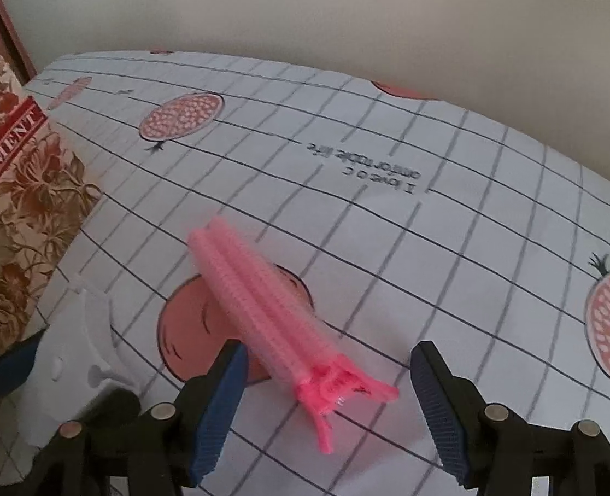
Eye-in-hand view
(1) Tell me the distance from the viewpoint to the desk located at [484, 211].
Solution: ~14.5 cm
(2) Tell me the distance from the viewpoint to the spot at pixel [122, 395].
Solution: ~10.0 cm
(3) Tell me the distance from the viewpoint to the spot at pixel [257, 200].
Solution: ~16.4 cm
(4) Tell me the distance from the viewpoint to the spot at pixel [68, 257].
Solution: ~16.4 cm
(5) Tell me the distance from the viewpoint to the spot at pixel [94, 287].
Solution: ~15.0 cm
